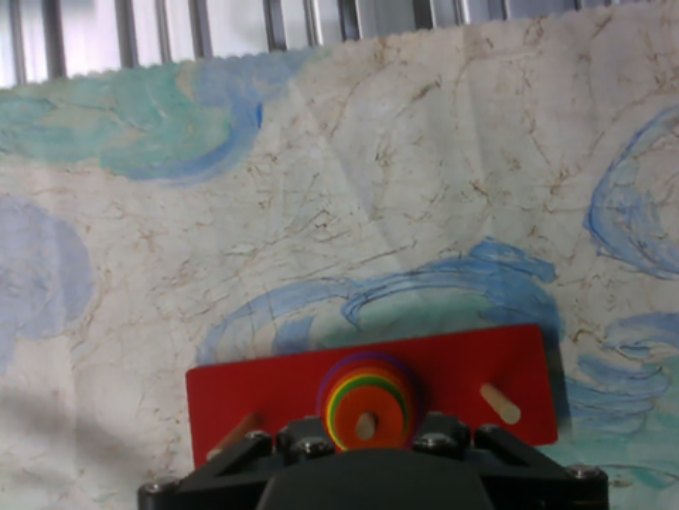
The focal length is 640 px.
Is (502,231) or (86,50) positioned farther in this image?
(86,50)

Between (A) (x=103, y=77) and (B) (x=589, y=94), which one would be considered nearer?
(B) (x=589, y=94)

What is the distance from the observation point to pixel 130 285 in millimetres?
339

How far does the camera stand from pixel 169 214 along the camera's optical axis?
0.339 meters

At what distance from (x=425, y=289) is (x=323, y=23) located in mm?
151

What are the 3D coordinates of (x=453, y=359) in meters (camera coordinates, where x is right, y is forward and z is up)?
(0.056, 0.312, -0.051)

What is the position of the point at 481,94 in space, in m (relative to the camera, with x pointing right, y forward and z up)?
(0.074, 0.329, 0.084)

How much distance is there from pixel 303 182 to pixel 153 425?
0.474ft

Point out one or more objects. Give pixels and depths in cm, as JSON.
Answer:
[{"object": "orange-red Hanoi block", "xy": [368, 401], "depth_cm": 27.3}]

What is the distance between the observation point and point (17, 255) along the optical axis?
1.131 feet

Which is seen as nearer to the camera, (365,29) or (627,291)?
(627,291)

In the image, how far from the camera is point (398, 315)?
1.068ft

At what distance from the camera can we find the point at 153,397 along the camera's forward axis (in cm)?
33.3

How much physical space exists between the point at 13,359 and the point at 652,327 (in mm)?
325

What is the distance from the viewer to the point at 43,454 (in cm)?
33.4

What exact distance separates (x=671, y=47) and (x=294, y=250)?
8.73 inches

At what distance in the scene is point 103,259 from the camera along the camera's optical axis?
1.118ft

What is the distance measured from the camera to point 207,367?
322 millimetres
